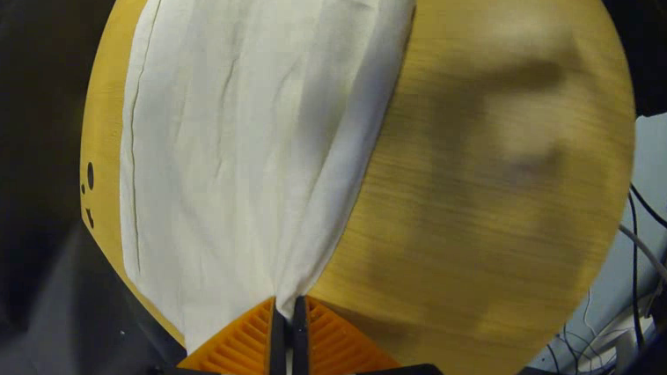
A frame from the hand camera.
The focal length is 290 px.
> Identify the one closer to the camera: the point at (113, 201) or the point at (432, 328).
The point at (432, 328)
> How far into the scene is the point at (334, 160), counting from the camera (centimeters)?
Roughly 11.2 cm
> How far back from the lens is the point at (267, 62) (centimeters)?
Roughly 13.1 cm
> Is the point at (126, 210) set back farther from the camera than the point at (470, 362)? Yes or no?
Yes
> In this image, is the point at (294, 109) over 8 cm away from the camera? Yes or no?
Yes
